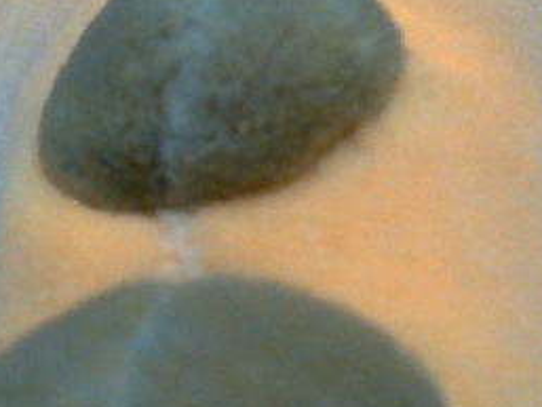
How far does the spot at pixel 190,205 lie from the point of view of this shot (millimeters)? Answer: 70 mm
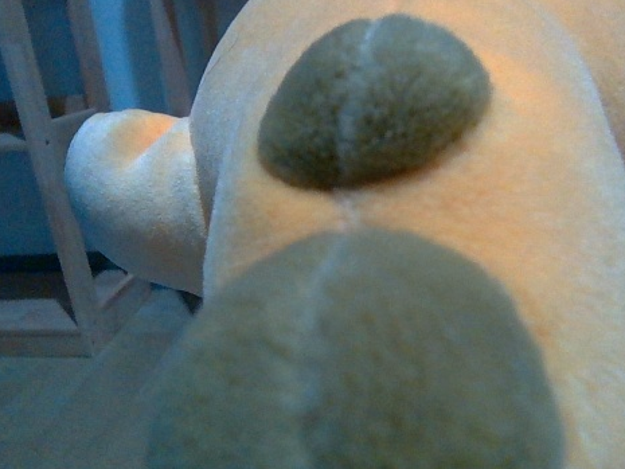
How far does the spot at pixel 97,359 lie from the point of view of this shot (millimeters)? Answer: 1158 mm
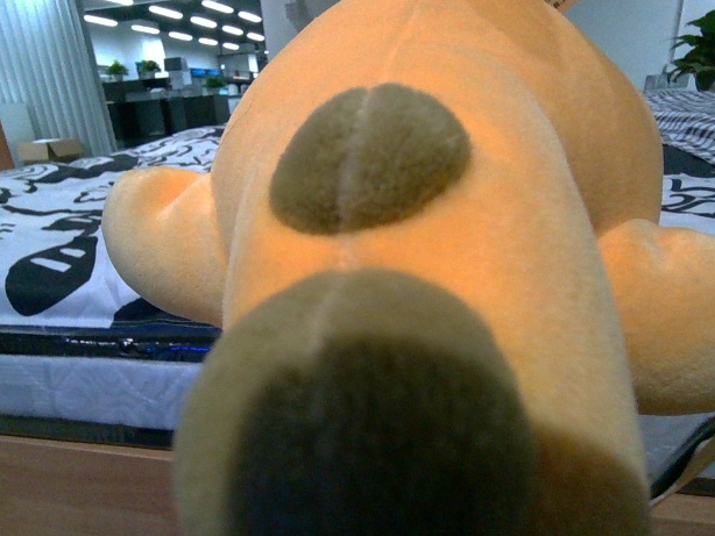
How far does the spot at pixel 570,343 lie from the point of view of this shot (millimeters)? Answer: 66 mm
